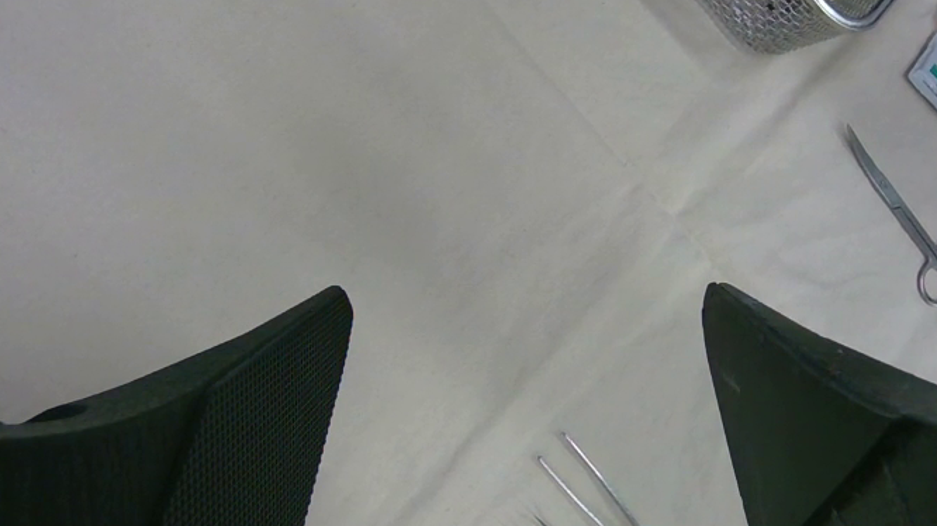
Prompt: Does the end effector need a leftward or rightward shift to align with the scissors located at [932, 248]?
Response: right

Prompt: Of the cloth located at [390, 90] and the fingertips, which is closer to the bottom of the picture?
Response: the fingertips

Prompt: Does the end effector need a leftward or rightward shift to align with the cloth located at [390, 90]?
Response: left

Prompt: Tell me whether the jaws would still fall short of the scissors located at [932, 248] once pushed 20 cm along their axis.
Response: no

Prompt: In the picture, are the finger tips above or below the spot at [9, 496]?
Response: above

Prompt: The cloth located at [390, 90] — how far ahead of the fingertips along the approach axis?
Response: 15.9 cm

